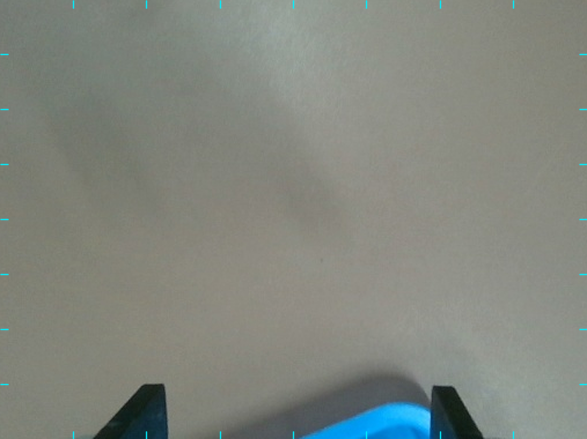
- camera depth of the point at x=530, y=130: 300mm
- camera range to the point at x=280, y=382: 321mm
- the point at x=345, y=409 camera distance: 315mm
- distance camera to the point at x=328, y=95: 316mm
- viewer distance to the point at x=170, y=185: 329mm
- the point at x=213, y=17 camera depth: 325mm
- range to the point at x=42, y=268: 340mm
